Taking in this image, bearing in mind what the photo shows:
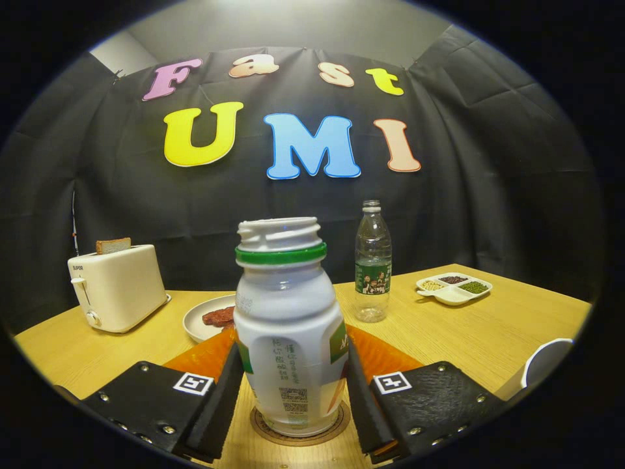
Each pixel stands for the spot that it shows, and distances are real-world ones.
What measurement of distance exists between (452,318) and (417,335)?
0.273 ft

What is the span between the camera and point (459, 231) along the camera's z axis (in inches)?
30.46

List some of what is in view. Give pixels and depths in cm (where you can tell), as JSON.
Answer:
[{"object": "coaster", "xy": [301, 440]}, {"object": "bottle", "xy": [290, 338], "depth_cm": 7.9}]

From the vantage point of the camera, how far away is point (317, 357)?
81 millimetres

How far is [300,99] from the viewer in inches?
27.17

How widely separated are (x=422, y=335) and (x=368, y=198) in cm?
59.7

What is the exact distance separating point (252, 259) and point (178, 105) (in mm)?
929

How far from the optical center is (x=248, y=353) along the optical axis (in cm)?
8.4

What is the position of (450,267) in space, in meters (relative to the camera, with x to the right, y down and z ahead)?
(0.440, 0.113, 0.572)

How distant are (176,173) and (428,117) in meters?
1.11

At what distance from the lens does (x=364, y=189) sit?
74.3 cm

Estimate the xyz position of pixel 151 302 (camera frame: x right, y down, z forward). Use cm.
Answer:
(-30.8, 14.8, 30.4)

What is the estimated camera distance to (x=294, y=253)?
8.3 centimetres

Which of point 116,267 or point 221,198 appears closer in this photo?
point 116,267

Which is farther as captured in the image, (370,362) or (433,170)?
(433,170)

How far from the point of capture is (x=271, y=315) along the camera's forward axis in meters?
0.08

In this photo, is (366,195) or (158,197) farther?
(366,195)

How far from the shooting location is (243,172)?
64.3 centimetres
